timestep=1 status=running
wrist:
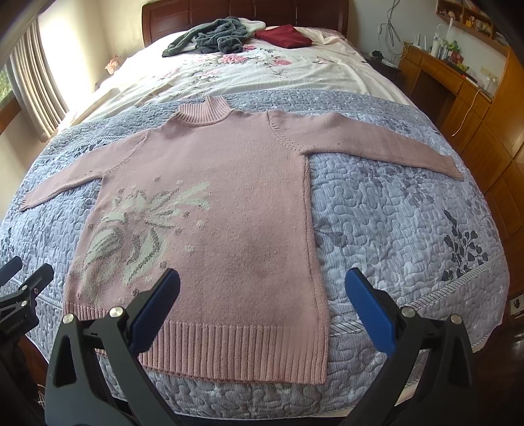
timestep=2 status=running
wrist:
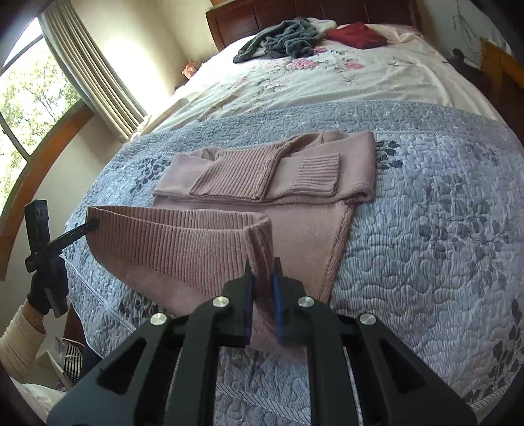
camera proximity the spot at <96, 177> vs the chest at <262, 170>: chest at <262, 170>
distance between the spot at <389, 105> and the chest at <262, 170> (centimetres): 37
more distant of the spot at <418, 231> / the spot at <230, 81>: spot at <230, 81>
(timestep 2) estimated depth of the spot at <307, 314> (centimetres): 7
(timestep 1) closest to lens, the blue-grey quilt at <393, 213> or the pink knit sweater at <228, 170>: blue-grey quilt
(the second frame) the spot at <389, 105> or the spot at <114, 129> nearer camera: spot at <389, 105>
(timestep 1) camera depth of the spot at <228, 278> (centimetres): 25
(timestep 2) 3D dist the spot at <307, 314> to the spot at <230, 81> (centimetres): 106
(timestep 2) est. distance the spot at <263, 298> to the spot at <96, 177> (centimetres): 164
